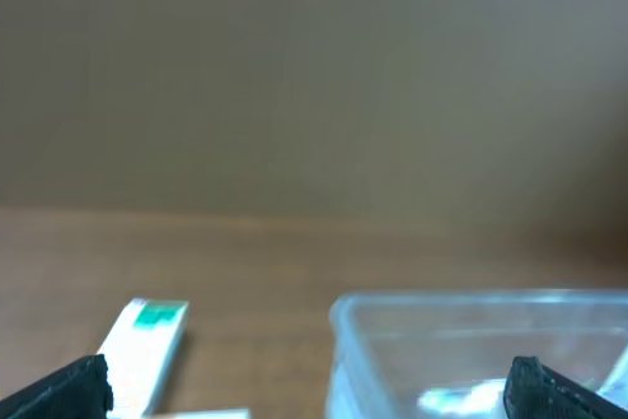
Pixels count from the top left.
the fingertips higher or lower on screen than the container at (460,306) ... lower
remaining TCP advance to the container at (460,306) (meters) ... 0.193
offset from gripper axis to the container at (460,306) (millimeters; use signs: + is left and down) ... -118, 122
